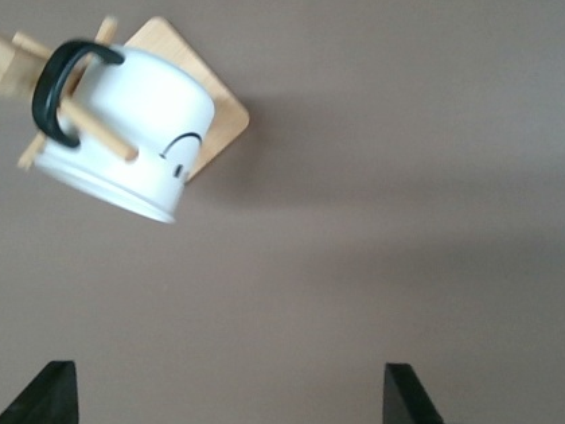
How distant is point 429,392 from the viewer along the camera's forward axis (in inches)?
24.05

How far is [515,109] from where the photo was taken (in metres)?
0.579

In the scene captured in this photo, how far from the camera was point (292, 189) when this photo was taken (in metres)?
0.592

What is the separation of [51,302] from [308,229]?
0.316m

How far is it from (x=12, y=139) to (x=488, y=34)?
554 millimetres

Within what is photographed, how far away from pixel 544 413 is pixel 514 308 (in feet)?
0.417

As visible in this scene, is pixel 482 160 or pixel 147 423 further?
pixel 147 423

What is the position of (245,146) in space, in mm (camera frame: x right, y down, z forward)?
(-42, -75, 589)

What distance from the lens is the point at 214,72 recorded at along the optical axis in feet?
1.907

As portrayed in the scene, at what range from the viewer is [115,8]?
577 mm

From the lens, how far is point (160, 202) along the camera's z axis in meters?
0.325

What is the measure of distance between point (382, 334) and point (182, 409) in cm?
25.2

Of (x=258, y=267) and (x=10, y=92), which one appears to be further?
(x=258, y=267)

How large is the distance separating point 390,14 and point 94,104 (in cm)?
39.1

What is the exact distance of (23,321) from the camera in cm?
61.4

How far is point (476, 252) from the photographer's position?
1.951ft

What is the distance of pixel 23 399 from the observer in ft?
0.411

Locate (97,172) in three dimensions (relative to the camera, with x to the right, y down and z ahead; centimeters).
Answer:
(-10.8, -2.3, 30.0)

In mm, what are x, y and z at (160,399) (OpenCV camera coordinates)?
(-145, 221, 619)

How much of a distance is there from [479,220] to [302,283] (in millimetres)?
211

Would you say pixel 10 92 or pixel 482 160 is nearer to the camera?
pixel 10 92

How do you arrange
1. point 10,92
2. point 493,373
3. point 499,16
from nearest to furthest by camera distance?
point 10,92, point 499,16, point 493,373

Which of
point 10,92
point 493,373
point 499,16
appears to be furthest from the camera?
point 493,373
